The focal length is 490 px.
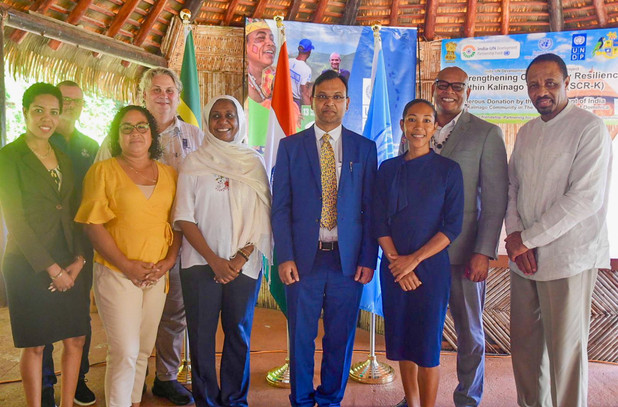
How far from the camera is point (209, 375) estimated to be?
2.54 m

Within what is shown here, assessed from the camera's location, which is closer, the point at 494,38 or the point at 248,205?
the point at 248,205

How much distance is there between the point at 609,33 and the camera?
5.41 metres

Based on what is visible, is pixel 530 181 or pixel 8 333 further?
pixel 8 333

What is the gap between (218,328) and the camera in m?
4.54

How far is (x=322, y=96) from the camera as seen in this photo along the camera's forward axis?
2.54m

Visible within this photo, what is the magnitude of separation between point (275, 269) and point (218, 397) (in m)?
0.86

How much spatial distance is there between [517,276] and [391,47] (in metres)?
3.67

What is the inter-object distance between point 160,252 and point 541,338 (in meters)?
1.99

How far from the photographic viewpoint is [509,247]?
2.52 metres

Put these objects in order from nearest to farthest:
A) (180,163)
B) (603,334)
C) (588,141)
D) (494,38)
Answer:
(588,141) < (180,163) < (603,334) < (494,38)

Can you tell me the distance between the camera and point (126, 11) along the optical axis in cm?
487

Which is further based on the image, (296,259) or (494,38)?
(494,38)

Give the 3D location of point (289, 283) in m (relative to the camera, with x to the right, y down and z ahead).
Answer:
(-0.10, 0.41, 2.50)

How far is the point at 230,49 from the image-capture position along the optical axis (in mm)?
5477

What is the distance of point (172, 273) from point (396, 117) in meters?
3.38

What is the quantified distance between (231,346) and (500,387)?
1.82 meters

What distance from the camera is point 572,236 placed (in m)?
2.36

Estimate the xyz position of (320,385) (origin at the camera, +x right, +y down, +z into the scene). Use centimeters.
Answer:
(6, 98, 263)

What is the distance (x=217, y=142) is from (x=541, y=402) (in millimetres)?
2163

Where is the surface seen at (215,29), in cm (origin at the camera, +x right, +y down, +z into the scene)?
(-104, -193, 542)

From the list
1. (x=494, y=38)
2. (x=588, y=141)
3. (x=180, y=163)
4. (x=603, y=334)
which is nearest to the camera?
(x=588, y=141)

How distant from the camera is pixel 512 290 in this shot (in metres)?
2.62
